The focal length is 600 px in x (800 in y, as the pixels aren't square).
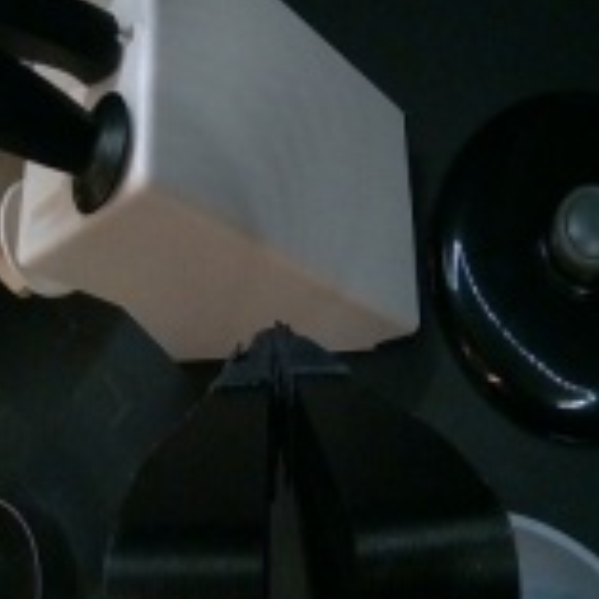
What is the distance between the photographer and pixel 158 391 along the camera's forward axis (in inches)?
10.36

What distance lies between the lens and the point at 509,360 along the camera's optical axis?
230 millimetres

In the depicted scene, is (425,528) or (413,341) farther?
(413,341)

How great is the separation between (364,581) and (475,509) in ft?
0.053

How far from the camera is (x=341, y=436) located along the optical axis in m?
0.094

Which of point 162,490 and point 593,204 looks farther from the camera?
point 593,204

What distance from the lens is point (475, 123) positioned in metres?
0.268

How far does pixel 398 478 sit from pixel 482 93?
0.217m

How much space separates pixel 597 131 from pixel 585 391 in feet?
0.251

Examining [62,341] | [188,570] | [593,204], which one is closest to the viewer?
[188,570]

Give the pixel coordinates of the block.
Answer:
(234, 127)

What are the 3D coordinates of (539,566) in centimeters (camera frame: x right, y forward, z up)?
(7.8, 20.4, -6.6)

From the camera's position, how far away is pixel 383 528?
0.247 ft

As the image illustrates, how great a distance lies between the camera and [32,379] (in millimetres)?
272

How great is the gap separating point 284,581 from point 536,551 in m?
0.093

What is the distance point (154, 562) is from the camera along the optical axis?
0.232 feet

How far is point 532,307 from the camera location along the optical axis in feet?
0.751

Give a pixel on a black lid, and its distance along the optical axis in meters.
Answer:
(574, 242), 0.215 meters

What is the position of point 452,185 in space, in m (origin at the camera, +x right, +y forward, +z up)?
(0.062, 0.254, 0.035)
